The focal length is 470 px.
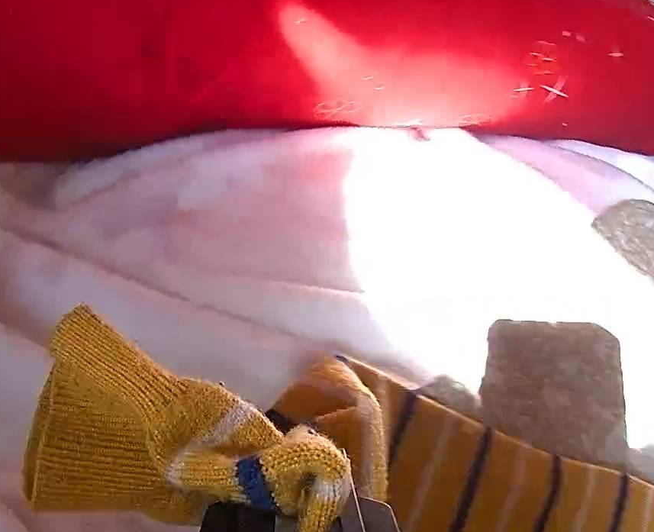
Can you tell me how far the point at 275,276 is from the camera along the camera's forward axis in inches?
10.52

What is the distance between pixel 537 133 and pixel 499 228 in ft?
0.52

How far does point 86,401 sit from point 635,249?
0.35 m

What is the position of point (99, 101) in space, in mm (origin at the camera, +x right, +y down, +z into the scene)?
(-170, -133, 317)

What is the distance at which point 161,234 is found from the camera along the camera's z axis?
0.969ft

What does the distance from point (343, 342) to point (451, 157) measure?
21.8 centimetres

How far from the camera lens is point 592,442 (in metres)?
0.19

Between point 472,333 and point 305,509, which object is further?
point 472,333

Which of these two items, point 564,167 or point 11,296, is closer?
point 11,296

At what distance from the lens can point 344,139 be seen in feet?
1.29

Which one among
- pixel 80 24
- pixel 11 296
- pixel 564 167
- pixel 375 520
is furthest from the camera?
pixel 564 167

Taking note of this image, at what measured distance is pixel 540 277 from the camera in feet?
0.89

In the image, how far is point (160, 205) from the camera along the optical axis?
31.8cm

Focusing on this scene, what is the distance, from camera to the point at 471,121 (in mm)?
389

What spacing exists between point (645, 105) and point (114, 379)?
518 millimetres

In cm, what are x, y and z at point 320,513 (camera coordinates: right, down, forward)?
(-0.1, 4.7, 8.1)

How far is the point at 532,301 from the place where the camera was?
0.26 metres

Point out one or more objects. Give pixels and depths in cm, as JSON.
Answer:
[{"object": "bunched cuff", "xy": [146, 432], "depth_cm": 9.3}]
